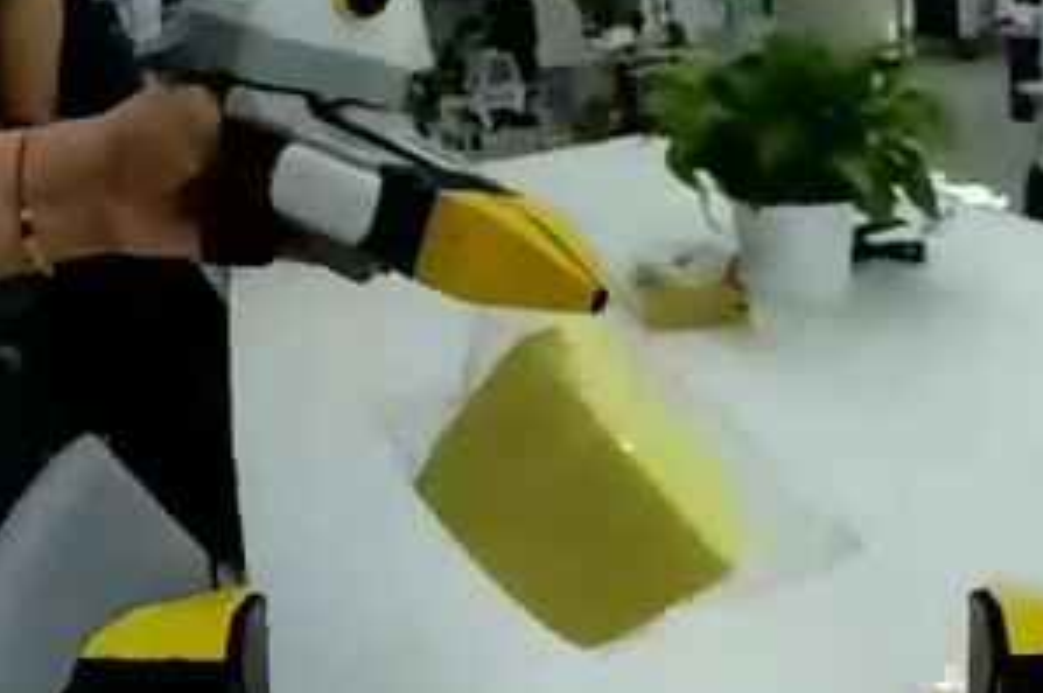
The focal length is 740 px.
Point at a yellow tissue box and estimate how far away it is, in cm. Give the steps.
Location: (575, 484)
Endpoints: (489, 376), (663, 608)
Apparent size = sqrt((663 - 489)^2 + (608 - 376)^2) = 290 px
Physical size: about 8.3 cm
Depth = focal length * physical size / apparent size = 740 * 8.3 / 290 = 21.2 cm
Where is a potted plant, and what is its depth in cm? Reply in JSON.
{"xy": [806, 131], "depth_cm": 77.3}
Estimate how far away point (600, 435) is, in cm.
19.6
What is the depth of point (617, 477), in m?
0.195
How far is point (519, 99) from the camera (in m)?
5.571
